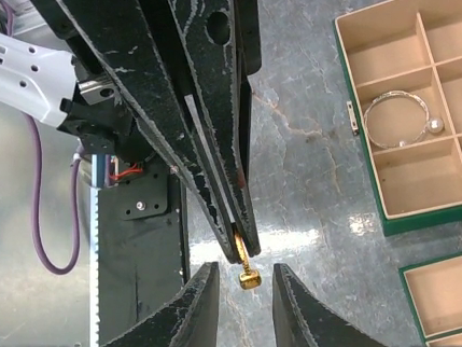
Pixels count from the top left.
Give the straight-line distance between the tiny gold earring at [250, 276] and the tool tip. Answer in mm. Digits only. 2
